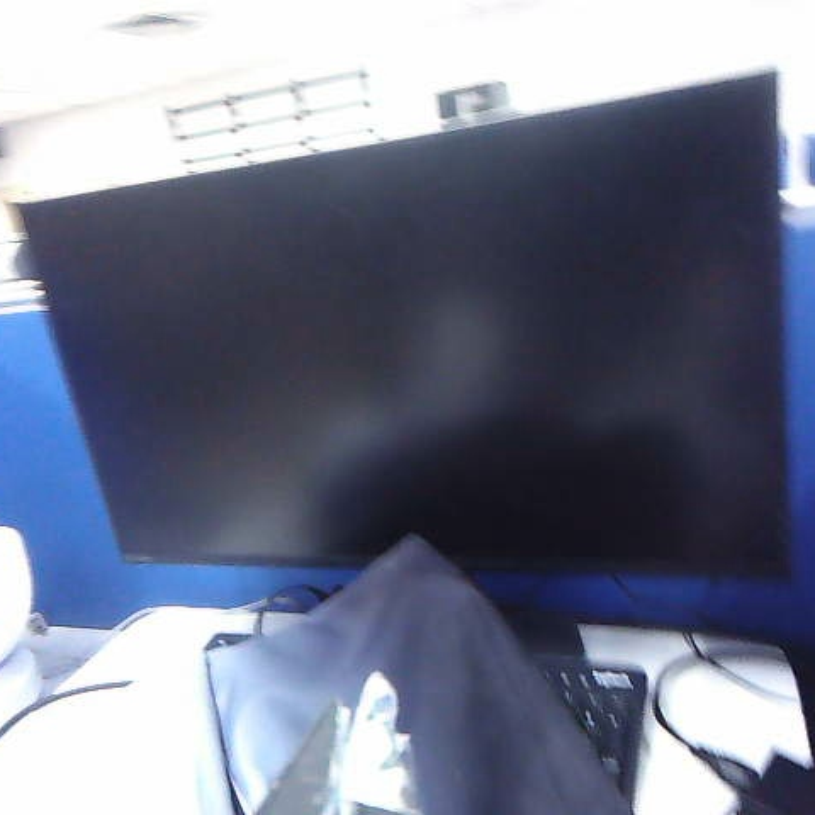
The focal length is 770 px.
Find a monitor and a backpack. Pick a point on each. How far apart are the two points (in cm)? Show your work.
Monitor: pixel (428, 340), depth ≈ 61.3 cm
Backpack: pixel (428, 680), depth ≈ 48.1 cm
Offset in the image plane ≈ 22.2 cm
Depth offset = 61.3 − 48.1 = 13.2 cm
Total distance = √(offset in the image plane² + depth offset²) = √(22.2² + 13.2²) = 25.8 cm
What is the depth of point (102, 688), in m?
0.837
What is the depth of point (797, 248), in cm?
60.6
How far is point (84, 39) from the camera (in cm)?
418.5
